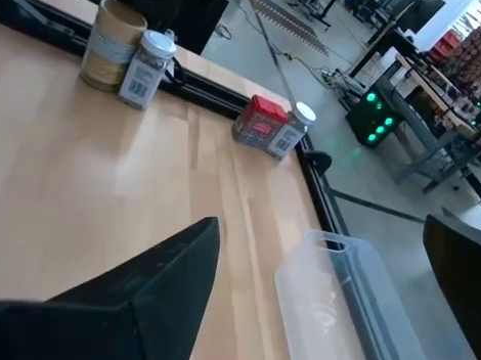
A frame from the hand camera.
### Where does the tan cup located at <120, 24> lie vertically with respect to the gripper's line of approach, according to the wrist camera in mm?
Up 94mm.

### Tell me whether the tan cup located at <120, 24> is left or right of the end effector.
Left.

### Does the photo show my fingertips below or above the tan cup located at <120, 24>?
Below.

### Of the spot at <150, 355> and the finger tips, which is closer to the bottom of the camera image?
The spot at <150, 355>.

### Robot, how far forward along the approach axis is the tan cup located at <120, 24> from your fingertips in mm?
357mm.

